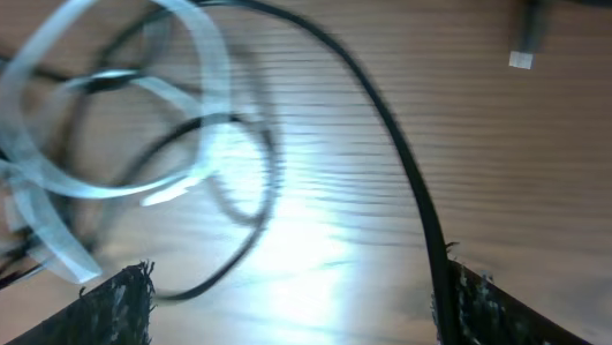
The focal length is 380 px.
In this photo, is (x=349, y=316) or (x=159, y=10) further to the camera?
(x=349, y=316)

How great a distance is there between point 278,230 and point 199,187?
2.05 inches

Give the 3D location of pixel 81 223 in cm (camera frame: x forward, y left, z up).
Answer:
(23.2, 14.4, -3.3)

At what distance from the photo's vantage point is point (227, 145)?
0.199 m

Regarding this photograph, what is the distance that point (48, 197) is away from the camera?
0.736 feet

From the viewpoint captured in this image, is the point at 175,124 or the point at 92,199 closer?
the point at 175,124

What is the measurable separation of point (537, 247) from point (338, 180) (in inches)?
4.59

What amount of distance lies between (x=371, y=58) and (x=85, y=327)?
0.151m

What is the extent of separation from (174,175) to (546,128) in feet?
0.632

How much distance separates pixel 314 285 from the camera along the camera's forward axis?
0.239m

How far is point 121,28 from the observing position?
0.571 feet

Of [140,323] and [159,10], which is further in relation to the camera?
[159,10]

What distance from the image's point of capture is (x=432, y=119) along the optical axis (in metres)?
0.184

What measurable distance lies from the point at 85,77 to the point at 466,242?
0.225 meters

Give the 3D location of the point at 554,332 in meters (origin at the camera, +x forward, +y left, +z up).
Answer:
(0.061, -0.039, -0.025)

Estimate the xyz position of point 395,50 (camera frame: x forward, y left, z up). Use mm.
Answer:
(171, -41, 56)

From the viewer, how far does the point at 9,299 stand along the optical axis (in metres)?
0.272

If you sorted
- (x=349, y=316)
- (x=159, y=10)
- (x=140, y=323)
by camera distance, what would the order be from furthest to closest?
1. (x=349, y=316)
2. (x=159, y=10)
3. (x=140, y=323)

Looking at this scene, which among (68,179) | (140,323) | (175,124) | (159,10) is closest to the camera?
(140,323)

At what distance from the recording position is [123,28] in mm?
174

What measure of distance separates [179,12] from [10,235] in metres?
0.198

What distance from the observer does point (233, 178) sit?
0.681 ft

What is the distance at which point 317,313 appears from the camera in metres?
0.250
